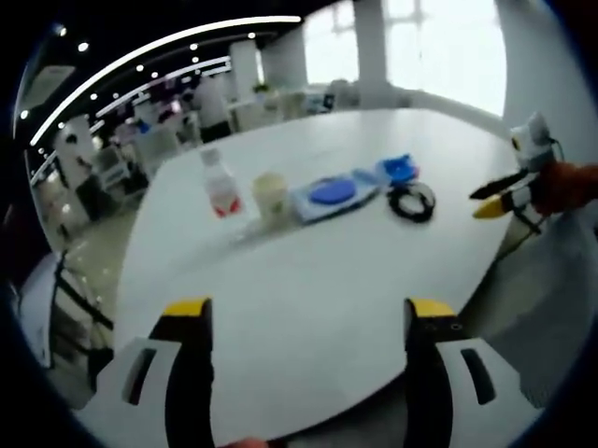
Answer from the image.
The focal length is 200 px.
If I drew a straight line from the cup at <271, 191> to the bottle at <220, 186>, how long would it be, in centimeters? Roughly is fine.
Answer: 8 centimeters
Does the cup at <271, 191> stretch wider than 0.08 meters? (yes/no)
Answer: No
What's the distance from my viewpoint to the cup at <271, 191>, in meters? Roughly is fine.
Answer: 0.32 meters
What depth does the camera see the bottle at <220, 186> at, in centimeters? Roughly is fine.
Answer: 28 centimeters
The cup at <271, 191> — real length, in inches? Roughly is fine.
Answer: 4 inches
